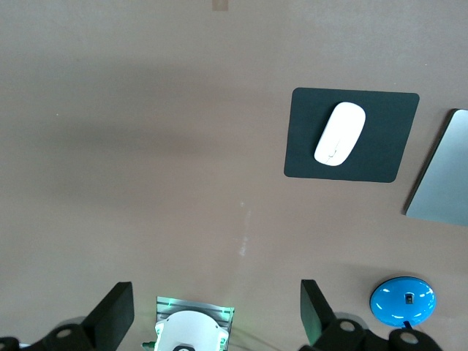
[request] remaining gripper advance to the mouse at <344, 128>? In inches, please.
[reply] 12.4
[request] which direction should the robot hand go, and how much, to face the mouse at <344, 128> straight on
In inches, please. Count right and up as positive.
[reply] [7.4, 4.7]
